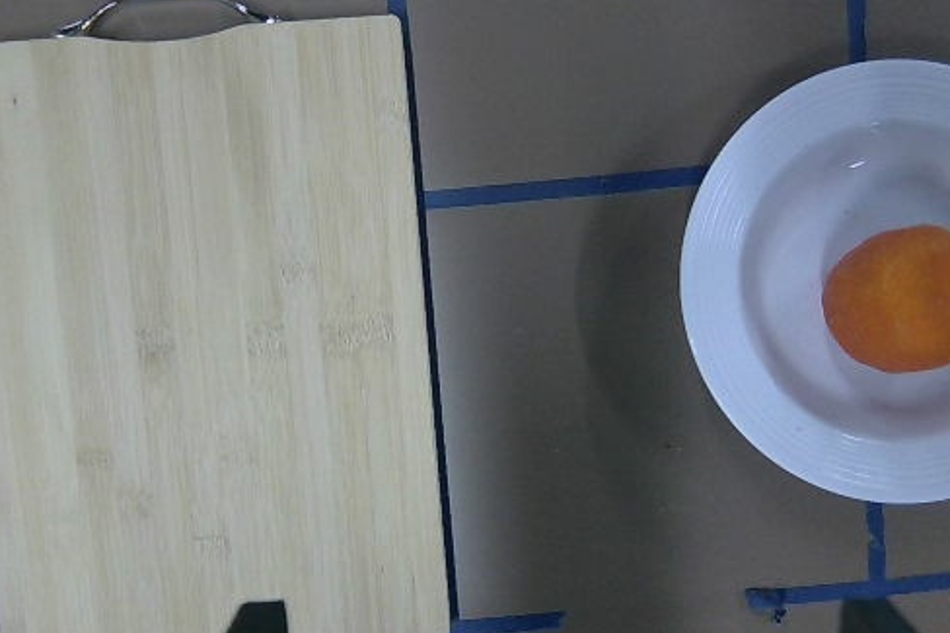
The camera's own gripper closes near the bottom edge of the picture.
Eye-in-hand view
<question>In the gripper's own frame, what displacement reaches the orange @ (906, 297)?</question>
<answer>7.4 in to the right, 1.1 in up, 11.0 in forward.</answer>
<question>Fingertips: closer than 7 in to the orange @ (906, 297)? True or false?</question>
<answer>False.</answer>
